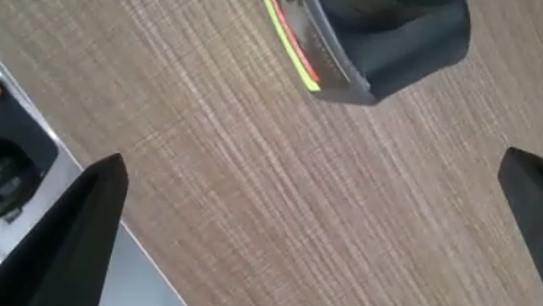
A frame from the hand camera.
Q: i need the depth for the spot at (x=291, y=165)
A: ~224 mm
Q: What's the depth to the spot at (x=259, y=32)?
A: ~217 mm
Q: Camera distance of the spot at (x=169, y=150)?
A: ~221 mm
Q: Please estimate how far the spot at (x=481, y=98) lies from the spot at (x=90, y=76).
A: ~179 mm
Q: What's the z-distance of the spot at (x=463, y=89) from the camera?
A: ~224 mm
